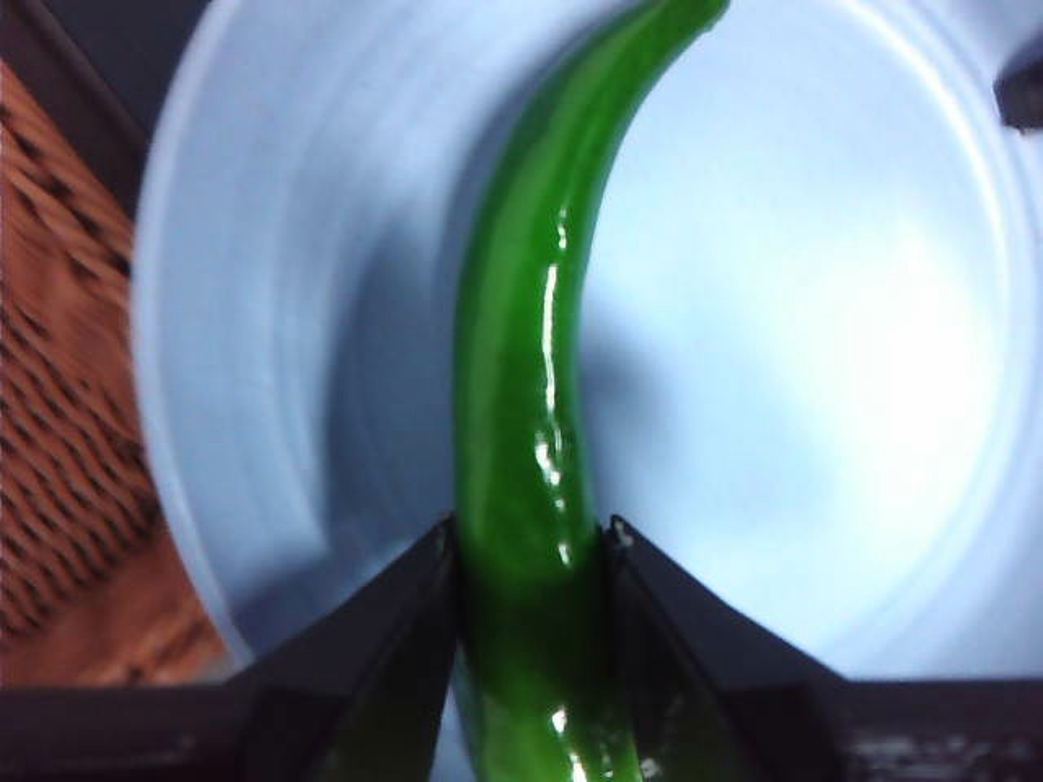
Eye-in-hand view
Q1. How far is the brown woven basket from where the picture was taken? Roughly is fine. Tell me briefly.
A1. It's 8 inches away.

